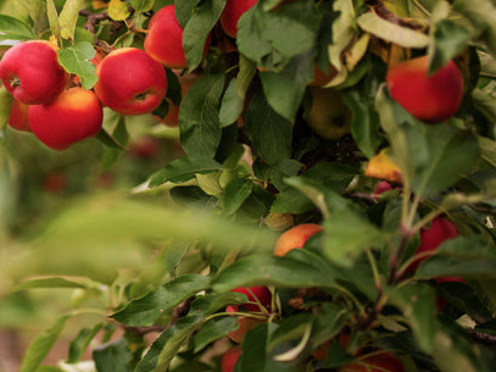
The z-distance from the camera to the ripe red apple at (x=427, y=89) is 29.1 inches.
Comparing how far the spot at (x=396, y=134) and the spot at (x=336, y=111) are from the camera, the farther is the spot at (x=336, y=111).
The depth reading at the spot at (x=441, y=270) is 27.0 inches.
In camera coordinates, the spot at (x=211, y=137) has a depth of 35.7 inches.
